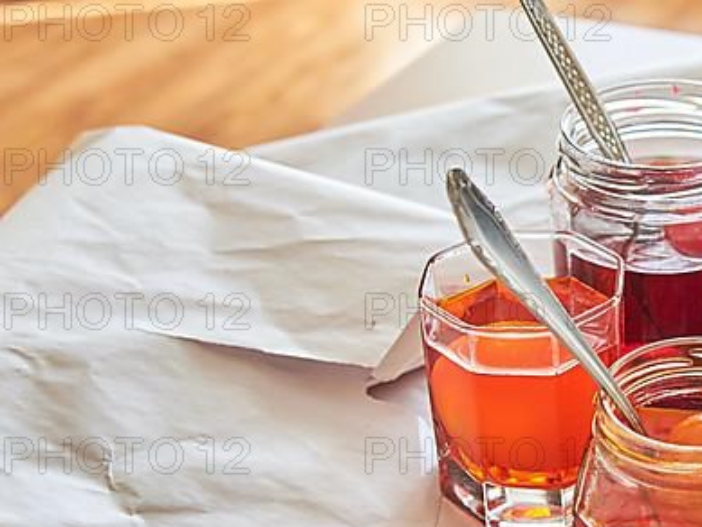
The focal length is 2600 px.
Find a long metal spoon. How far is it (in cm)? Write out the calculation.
Pixel: (526, 282)
Opposite edges: (448, 172), (645, 434)
Size in pixels = sqrt((645 - 448)**2 + (434 - 172)**2) = 328 px
Actual size ~ 10.0 cm
Distance = focal length * actual size / size in pixels = 2600 * 10.0 / 328 = 79.3 cm
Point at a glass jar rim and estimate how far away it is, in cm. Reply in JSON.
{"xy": [655, 94], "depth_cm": 94.8}
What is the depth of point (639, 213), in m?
0.881
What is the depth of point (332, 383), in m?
0.939
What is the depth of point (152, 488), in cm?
87.4
